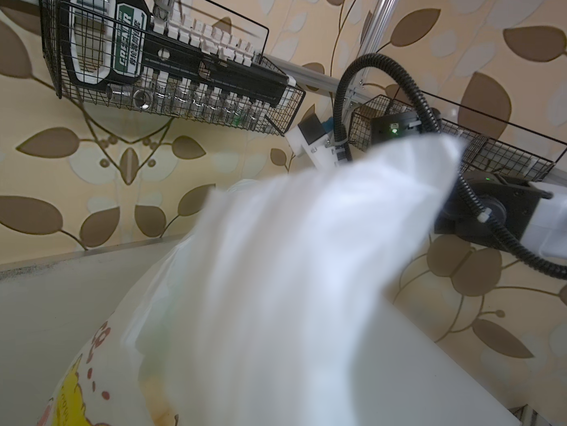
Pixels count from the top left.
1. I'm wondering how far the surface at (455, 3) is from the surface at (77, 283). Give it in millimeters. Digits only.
974
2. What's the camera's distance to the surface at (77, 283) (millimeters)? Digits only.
469
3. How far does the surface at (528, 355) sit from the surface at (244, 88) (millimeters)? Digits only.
780
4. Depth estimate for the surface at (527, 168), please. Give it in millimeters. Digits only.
568
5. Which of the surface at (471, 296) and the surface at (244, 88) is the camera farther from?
surface at (471, 296)
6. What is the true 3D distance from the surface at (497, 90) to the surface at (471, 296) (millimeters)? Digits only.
438
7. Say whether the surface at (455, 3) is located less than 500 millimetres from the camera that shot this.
No.
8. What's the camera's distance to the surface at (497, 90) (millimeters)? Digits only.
623
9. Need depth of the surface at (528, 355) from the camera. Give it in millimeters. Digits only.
626
